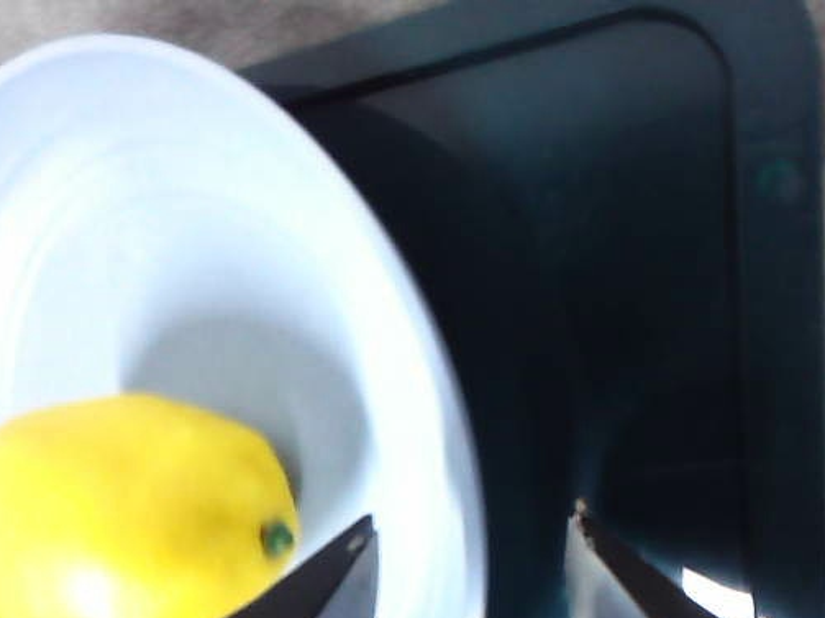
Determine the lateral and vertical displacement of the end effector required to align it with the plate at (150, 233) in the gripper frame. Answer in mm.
Left by 79 mm, up by 43 mm
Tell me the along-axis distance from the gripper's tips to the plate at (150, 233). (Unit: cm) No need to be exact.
8 cm
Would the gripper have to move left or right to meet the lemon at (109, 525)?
Left
